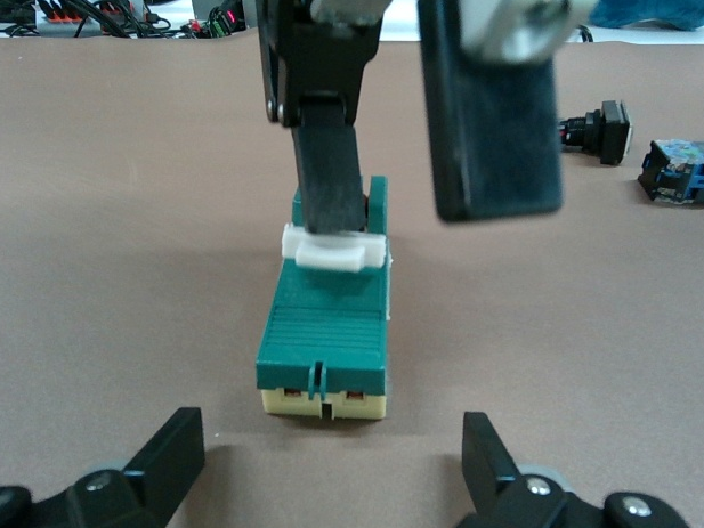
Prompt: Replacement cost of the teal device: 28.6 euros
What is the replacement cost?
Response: 28.6 euros

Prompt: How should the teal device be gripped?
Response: Gently but firmly, by its sides.

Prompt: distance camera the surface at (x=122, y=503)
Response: 3.8 inches

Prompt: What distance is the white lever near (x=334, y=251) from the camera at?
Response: 6.3 inches

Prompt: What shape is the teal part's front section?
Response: It is roughly rectangular and slopes down toward the camera.

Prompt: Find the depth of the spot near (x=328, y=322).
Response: 6.2 inches

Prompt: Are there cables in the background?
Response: Yes, dark cables are visible at the top left.

